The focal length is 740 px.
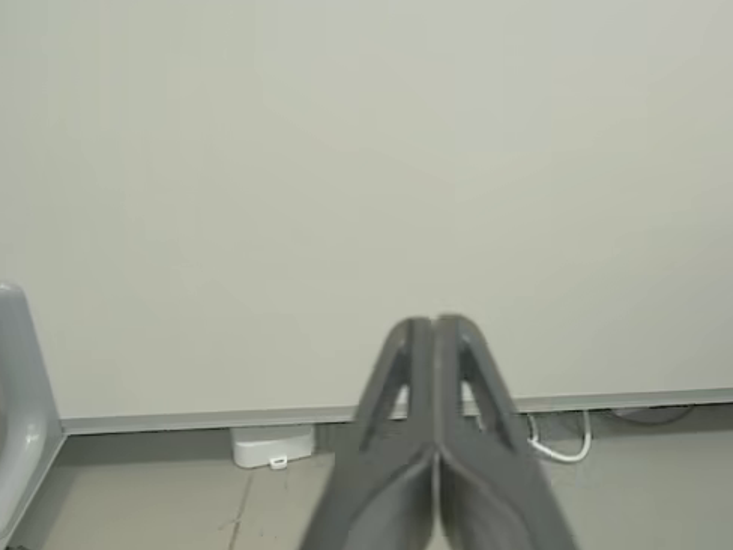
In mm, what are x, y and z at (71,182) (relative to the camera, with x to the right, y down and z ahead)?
(-264, -84, 704)

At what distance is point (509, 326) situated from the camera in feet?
2.538

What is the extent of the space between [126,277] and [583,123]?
46.4 centimetres

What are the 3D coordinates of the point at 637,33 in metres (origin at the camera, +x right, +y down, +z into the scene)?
(0.244, -0.217, 0.637)

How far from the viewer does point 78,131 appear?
68.2 cm

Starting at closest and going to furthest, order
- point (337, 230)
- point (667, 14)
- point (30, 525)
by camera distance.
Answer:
point (667, 14), point (337, 230), point (30, 525)

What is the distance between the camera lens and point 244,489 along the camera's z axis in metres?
0.826

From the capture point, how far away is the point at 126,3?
633 millimetres

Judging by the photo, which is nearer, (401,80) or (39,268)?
(401,80)

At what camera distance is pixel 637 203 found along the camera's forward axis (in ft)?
2.335

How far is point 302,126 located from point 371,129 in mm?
62

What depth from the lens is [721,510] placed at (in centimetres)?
75.5

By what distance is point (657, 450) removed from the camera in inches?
33.33

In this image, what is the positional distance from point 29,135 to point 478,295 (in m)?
0.442

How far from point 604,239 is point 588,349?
13.3 cm

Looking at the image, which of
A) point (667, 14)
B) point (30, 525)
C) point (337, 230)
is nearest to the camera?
point (667, 14)

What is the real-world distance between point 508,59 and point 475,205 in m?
0.141

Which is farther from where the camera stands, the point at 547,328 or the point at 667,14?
the point at 547,328

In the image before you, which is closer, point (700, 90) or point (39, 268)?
point (700, 90)

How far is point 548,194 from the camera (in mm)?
707

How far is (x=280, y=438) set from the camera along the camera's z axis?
851 mm

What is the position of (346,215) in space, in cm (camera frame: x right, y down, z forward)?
(-1.6, -5.7, 71.7)

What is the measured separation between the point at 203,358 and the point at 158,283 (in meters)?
0.094
